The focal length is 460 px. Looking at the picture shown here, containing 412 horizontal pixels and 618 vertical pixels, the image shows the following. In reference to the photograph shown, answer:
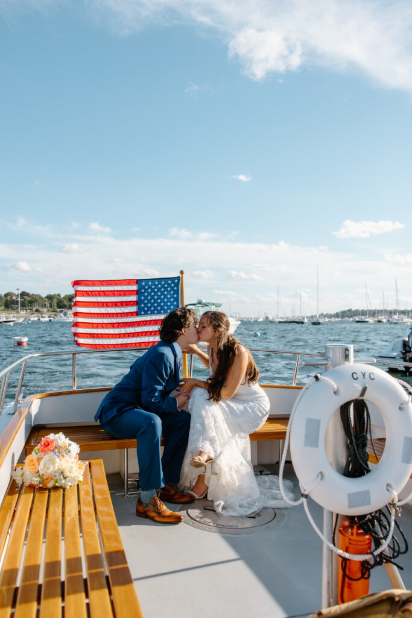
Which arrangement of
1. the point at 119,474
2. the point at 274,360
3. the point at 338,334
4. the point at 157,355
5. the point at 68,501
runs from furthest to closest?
the point at 338,334 > the point at 274,360 > the point at 119,474 > the point at 157,355 > the point at 68,501

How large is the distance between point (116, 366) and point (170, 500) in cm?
1549

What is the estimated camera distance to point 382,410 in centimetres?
178

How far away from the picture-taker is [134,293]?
5.45 meters

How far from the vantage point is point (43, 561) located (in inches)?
74.4

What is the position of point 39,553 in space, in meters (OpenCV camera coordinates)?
(-0.66, 0.96, 1.81)

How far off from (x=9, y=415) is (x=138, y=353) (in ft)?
49.3

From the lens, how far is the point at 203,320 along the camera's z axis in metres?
3.50

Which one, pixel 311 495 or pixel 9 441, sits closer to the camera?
pixel 311 495

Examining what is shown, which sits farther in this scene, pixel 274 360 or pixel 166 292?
pixel 274 360

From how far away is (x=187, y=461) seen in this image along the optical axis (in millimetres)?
3393

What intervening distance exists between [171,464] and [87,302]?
257 cm

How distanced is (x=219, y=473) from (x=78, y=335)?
2.82m

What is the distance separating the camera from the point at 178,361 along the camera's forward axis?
11.5ft

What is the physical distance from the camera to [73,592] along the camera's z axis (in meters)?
1.55

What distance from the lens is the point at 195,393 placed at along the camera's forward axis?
352cm

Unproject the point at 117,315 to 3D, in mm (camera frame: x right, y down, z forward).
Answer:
(-1047, 82, 5445)

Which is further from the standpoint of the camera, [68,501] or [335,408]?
[68,501]

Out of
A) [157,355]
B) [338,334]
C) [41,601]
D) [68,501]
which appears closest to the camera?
[41,601]

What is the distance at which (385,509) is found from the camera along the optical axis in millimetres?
3264

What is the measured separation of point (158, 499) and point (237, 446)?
71cm

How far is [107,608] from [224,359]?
2.13 metres

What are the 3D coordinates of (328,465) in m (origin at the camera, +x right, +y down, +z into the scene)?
(0.44, 0.56, 1.65)
